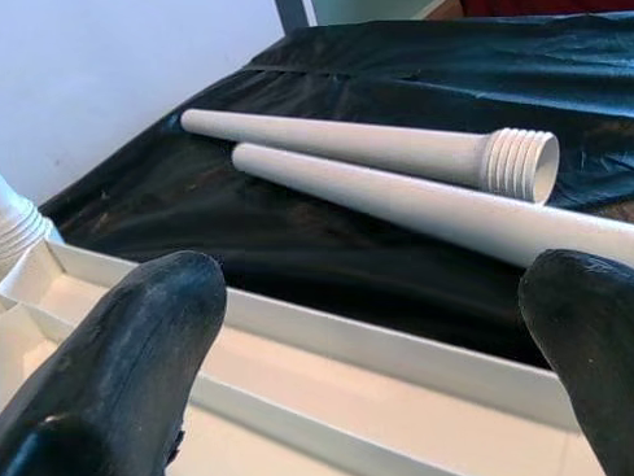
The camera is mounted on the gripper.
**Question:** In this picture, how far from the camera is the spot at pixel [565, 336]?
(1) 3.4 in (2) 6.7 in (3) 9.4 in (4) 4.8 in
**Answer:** 1

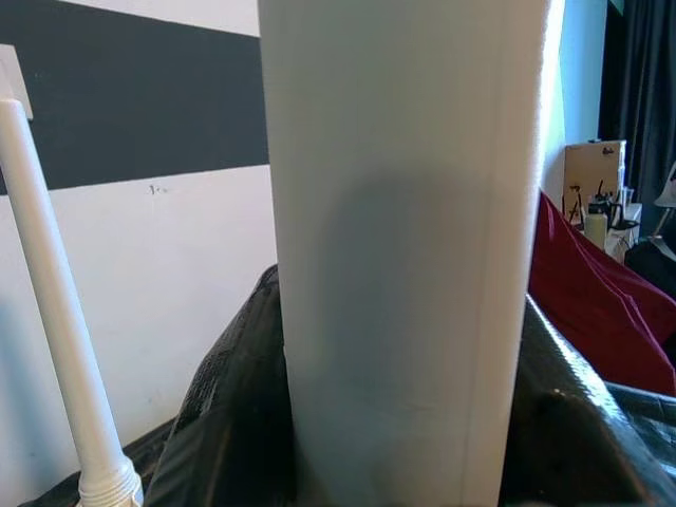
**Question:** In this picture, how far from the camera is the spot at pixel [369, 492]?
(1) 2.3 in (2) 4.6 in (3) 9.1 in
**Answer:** 1

